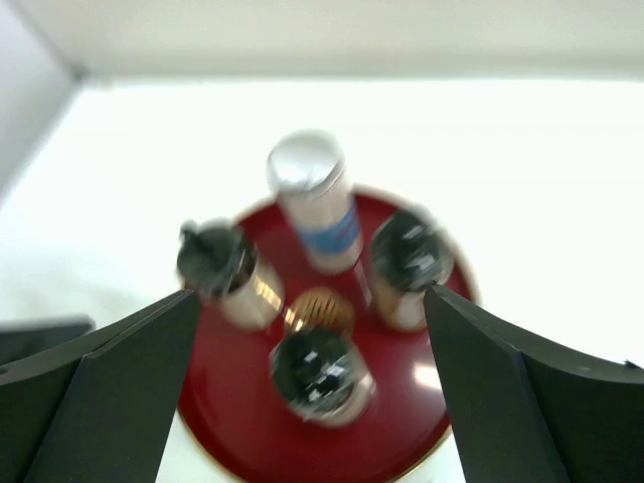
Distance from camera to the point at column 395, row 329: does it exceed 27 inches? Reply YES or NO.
NO.
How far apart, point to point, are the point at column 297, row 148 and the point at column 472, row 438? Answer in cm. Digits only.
24.3
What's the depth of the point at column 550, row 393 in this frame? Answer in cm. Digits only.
6.5
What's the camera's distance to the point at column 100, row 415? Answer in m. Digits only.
0.085
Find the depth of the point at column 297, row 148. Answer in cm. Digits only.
30.3
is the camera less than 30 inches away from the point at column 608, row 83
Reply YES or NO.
YES.
